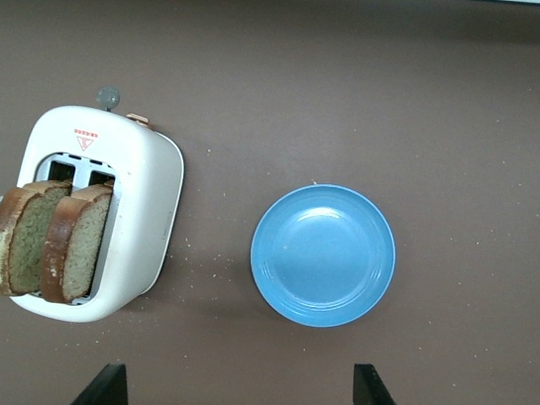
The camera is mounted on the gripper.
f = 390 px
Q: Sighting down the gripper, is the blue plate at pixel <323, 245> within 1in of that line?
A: no
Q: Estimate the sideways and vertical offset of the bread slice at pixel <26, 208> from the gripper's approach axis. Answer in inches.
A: 7.8in to the left, 2.5in up
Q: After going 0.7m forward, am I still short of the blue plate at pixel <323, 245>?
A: no
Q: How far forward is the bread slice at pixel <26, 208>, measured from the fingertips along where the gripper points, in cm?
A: 17.0cm
